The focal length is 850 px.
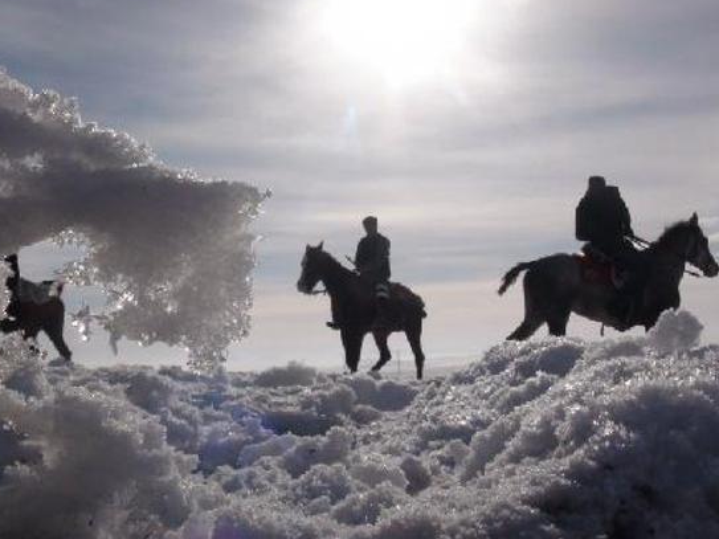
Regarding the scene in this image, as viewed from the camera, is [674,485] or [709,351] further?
[709,351]

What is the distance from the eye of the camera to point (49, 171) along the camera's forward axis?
2.63 meters

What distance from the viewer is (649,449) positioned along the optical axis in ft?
9.80

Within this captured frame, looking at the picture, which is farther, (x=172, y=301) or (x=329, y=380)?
(x=329, y=380)

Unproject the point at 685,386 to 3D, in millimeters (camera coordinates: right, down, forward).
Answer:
(1226, 440, 3306)

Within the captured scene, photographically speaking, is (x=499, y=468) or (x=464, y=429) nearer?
(x=499, y=468)

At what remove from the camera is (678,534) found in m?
2.66

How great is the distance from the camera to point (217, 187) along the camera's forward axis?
2647 mm

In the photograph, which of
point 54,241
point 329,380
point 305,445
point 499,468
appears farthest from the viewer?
point 329,380

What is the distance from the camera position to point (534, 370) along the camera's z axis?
5.32 meters

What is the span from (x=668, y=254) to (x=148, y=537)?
12.7 m

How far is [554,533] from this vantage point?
2.68m

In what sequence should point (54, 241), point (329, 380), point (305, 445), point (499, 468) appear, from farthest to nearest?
point (329, 380), point (305, 445), point (499, 468), point (54, 241)

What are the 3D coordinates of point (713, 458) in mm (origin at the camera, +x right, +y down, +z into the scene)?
(1174, 630, 2921)

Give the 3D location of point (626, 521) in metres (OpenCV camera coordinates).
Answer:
(0.84, 0.80, 2.76)

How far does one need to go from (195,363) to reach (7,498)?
75 cm

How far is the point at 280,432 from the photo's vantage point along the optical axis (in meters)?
6.86

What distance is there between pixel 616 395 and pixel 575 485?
0.60 meters

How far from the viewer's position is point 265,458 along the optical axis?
4966mm

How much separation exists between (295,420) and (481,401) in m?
2.36

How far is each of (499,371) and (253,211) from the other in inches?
143

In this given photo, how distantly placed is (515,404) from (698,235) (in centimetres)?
1075

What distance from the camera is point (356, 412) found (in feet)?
25.6
